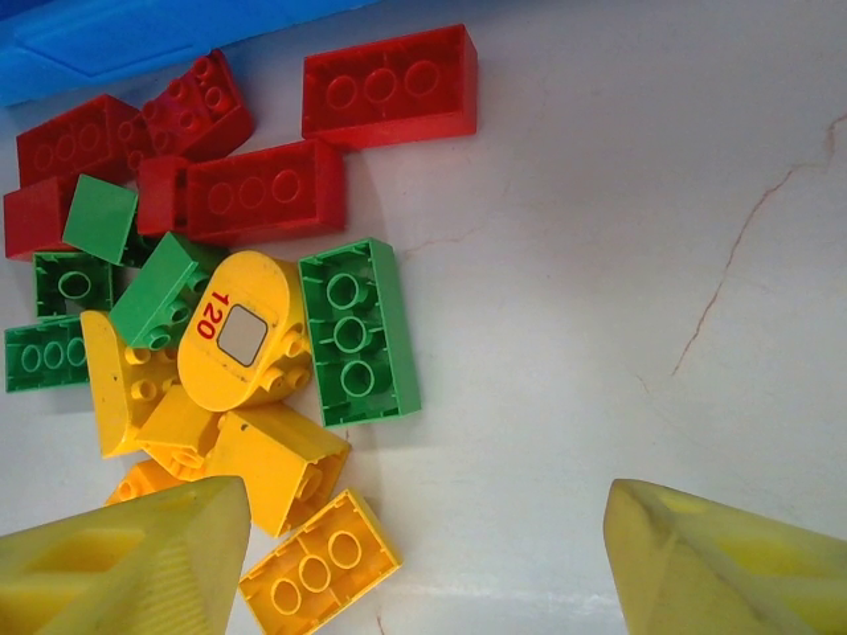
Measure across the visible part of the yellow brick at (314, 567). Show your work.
Actual size ≈ 3.2 cm
Opposite edges: (291, 537), (345, 607)
Apparent size = sqrt((345 - 291)^2 + (607 - 537)^2) = 88 px
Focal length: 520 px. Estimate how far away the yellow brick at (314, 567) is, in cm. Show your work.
Distance from the camera = focal length * actual size / apparent size = 520 * 3.2 / 88 = 18.9 cm
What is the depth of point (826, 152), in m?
0.155
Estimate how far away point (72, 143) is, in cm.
24.7
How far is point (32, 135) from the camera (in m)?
0.255
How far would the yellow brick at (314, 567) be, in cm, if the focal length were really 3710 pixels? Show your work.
Distance from the camera = focal length * actual size / apparent size = 3710 * 3.2 / 88 = 134.9 cm
